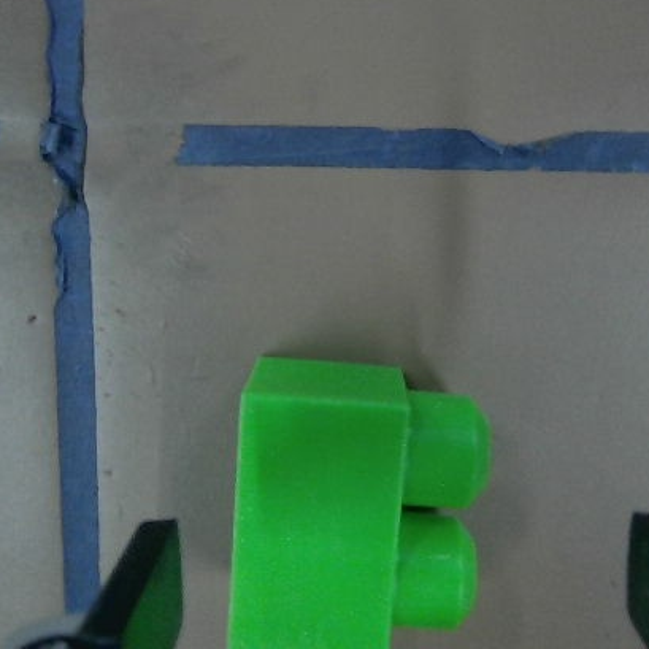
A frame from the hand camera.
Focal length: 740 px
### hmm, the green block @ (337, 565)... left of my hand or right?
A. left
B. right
A

